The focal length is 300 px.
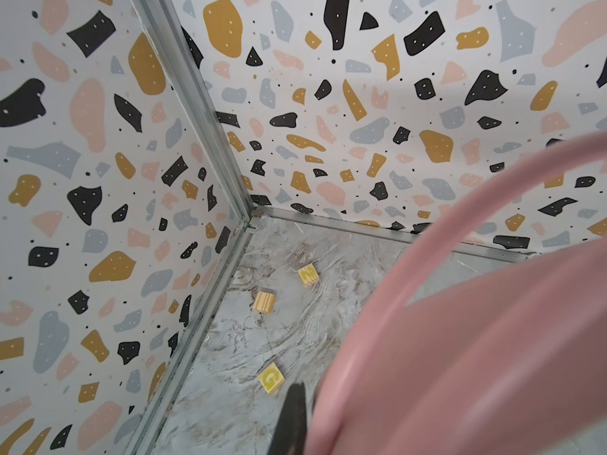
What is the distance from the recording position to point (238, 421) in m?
0.428

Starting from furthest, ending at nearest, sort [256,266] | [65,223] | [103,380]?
[256,266]
[103,380]
[65,223]

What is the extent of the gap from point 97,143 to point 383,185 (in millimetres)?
409

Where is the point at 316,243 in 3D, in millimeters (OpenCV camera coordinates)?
(26, 30, 579)

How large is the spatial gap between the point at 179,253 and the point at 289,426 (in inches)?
19.77

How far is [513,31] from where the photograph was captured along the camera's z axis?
0.299 meters

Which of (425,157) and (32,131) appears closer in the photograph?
(32,131)

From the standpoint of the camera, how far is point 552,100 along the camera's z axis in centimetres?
33.3

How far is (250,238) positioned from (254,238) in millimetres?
12

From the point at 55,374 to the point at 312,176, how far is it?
0.438 meters

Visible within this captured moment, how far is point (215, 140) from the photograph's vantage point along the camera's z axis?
524 millimetres

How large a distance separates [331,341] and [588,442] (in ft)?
1.132

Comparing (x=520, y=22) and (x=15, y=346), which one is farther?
(x=15, y=346)

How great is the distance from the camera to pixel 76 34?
0.332 meters

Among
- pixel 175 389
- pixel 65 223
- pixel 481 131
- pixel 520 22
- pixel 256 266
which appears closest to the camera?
pixel 520 22

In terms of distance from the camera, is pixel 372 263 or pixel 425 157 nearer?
pixel 425 157

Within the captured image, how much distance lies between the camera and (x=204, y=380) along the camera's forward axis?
467mm

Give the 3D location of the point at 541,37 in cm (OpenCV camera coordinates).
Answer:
(24.3, -18.1, 29.4)

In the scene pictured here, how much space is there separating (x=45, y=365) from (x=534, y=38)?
627mm

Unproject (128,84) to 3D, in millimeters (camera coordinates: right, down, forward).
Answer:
(-218, -168, 393)

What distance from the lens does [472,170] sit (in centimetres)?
43.5

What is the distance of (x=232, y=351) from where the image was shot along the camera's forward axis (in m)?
0.486

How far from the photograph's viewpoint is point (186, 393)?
462mm
